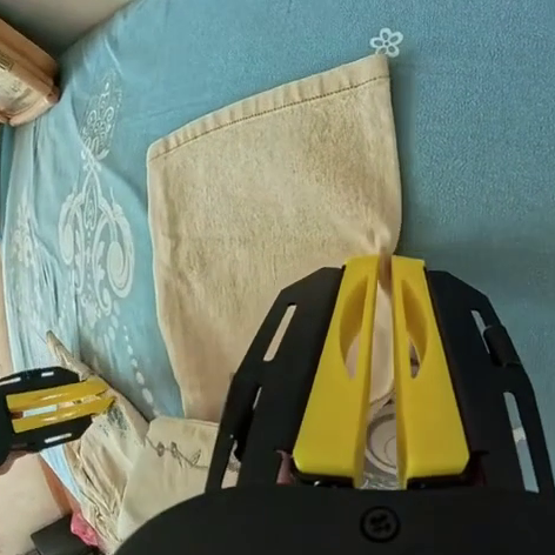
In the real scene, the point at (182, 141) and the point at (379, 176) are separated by seventeen centimetres, point to point.
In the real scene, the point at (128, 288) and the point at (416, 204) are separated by twenty-nine centimetres, point to point.
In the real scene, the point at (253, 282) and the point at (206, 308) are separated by five centimetres, point to point.
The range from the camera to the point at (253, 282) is twenty-three centimetres.
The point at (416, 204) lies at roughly sixteen centimetres from the camera.
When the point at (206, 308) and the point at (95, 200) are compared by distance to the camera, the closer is the point at (206, 308).
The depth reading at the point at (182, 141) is twenty-six centimetres.
